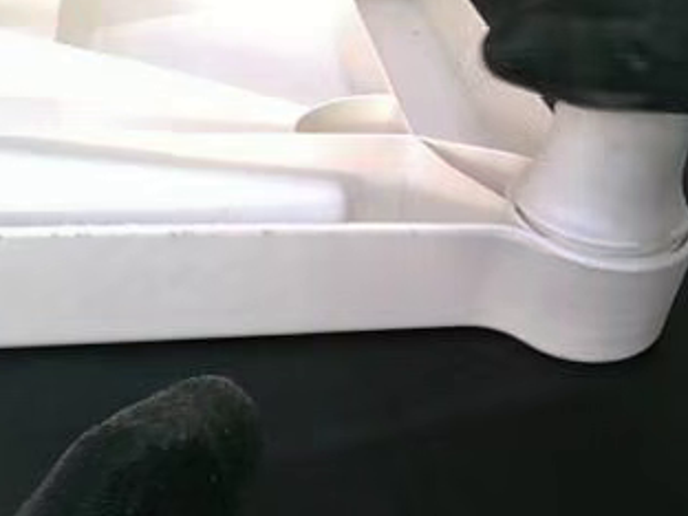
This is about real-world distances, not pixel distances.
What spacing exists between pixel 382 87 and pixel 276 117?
5.5cm

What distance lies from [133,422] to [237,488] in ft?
0.042

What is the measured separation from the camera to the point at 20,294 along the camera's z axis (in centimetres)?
23.0

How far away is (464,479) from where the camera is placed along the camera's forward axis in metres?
0.225

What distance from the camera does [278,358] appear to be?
25.6 centimetres

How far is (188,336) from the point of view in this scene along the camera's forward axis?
250mm

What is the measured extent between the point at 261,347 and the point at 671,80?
131 mm

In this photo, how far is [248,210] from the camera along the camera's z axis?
0.786 ft

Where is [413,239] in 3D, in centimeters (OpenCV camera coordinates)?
(1.9, -0.5, 24.4)

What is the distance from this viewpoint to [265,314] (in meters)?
0.250

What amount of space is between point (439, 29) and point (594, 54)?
0.731ft

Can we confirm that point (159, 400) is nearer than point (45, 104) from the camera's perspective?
Yes

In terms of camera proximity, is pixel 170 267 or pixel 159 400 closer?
pixel 159 400

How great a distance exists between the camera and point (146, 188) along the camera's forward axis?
233mm

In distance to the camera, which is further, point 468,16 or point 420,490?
point 468,16

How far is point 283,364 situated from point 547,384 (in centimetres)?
7.5

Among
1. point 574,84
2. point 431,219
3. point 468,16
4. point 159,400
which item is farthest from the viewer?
point 468,16

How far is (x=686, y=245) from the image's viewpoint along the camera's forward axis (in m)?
0.254

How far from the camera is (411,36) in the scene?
42.3 centimetres

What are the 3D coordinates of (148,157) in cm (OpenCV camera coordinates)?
(-4.9, -2.6, 24.5)

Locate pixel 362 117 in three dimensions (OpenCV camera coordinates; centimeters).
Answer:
(0.7, -4.4, 29.1)

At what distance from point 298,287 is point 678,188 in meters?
0.107

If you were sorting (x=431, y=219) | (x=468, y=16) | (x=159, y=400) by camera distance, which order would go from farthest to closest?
(x=468, y=16) > (x=431, y=219) > (x=159, y=400)
